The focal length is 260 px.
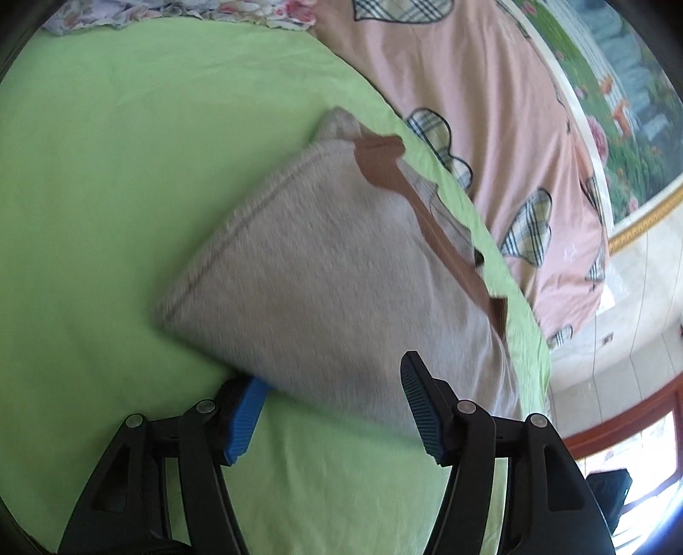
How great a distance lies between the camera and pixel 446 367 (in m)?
0.181

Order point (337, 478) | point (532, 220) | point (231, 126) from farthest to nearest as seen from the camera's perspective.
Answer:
point (532, 220)
point (231, 126)
point (337, 478)

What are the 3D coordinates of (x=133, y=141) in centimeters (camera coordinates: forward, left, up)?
(8.6, 10.1, 7.2)

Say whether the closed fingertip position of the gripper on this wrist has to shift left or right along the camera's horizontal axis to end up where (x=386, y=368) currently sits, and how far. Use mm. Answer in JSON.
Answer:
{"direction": "right", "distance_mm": 27}

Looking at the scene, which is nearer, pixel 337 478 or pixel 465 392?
pixel 337 478

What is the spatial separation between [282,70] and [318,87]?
0.159 feet

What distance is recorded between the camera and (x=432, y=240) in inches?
9.39

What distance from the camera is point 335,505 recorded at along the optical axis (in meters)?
0.088

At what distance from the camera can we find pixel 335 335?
0.390 feet

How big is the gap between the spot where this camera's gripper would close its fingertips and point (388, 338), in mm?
31

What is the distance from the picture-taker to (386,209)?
7.23 inches

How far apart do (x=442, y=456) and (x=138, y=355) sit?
10.0 cm

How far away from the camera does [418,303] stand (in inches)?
6.82

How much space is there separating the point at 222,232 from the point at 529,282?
0.746 meters

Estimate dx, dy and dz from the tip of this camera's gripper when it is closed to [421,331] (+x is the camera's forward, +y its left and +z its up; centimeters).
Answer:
(3.6, -5.6, 0.4)

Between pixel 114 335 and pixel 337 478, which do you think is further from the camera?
pixel 337 478

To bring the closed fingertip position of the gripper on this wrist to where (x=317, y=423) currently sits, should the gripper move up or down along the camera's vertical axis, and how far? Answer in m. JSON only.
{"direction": "down", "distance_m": 0.026}

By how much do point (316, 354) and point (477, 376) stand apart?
0.189 metres

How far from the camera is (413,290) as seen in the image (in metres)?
0.173

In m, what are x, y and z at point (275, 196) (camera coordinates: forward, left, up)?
(0.119, 0.029, 0.043)

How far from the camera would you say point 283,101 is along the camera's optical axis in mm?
191

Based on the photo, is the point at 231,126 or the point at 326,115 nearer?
the point at 231,126

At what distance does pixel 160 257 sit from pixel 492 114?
0.519 m

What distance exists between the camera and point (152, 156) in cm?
9.4

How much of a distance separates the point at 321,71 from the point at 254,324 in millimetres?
332

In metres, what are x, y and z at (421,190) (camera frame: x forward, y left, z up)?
(0.296, -0.104, 0.117)

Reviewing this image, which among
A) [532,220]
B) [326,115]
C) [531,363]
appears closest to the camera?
[326,115]
